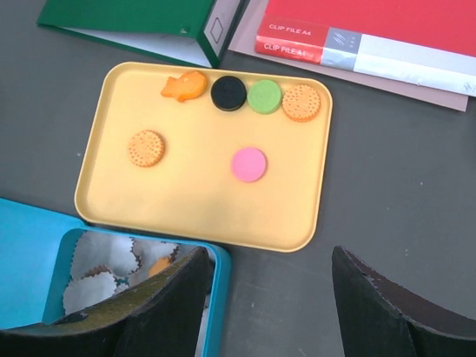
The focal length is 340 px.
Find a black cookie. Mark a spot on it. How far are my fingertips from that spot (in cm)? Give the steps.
Where the fingertips would meet: pixel (269, 254), depth ≈ 14.9 cm
Black cookie: pixel (228, 93), depth ≈ 43.9 cm
Forward = object depth - fingertip depth = 43.9 - 14.9 = 29.0 cm
Right of the fingertips ≈ -6.1 cm
Down from the fingertips ≈ -16.8 cm
Straight-line distance = √(forward² + right² + down²) = √(29.0² + (-6.1)² + (-16.8)²) = 34.1 cm
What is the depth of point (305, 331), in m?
0.392
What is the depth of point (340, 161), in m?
0.423
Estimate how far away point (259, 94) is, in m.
0.438
